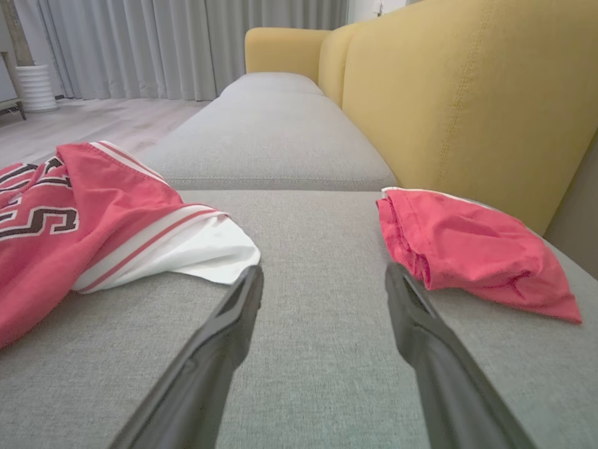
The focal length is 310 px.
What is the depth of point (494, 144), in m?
0.535
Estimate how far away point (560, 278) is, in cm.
24.9
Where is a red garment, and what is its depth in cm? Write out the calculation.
Position in the image: (465, 247)
Opposite edges: (382, 229), (562, 270)
Apparent span = √((562 − 382)² + (270 − 229)²) = 185 px
Real span ≈ 15.4 cm
Depth = focal length × real span ÷ apparent span = 310 × 15.4 ÷ 185 = 25.8 cm
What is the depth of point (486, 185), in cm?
57.8
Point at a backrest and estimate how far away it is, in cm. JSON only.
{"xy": [481, 75], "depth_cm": 48.0}
